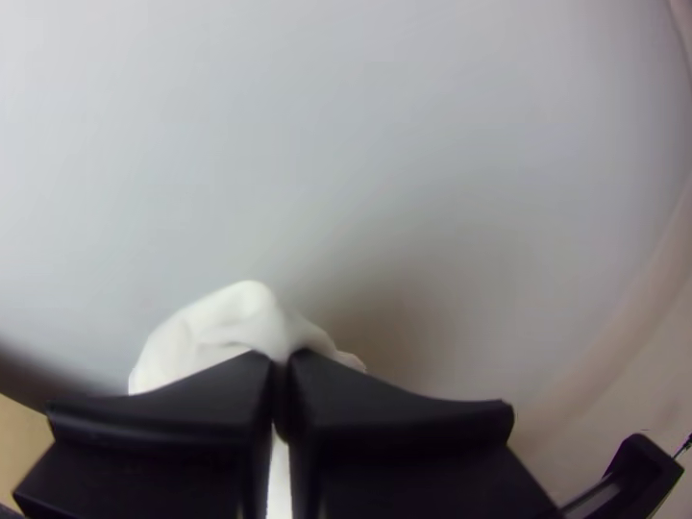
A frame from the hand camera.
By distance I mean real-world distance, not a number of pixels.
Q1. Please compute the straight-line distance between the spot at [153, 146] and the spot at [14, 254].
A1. Around 9.1 inches.

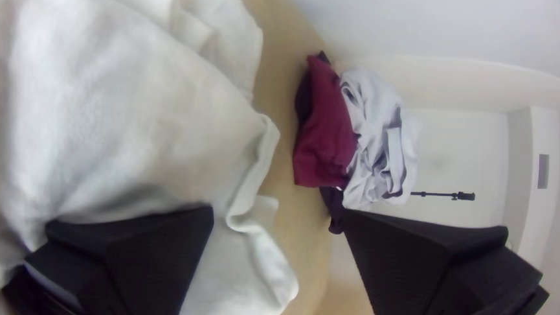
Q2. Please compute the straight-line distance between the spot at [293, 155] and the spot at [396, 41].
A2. Around 22.8 inches.

